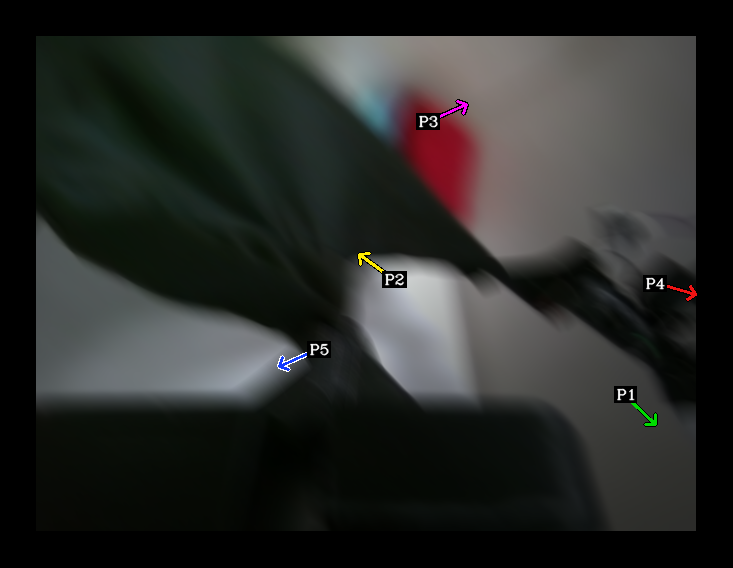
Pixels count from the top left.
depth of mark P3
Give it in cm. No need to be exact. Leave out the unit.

89

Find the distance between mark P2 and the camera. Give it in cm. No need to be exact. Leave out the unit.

43

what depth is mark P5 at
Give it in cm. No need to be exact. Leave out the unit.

51

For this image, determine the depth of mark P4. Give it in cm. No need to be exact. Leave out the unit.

46

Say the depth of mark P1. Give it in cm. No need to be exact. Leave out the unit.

69

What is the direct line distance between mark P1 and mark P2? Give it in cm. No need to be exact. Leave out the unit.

63

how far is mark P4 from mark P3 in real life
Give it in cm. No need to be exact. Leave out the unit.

62

